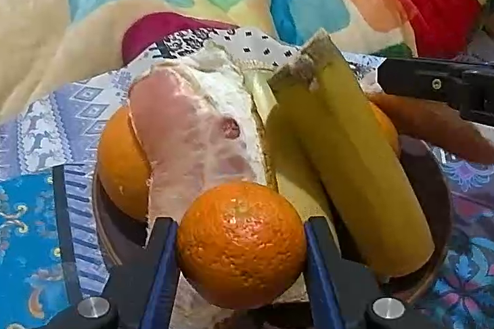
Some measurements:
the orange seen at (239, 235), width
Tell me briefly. I'd say 34 millimetres.
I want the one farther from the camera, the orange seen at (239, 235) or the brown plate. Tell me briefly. The brown plate is further away.
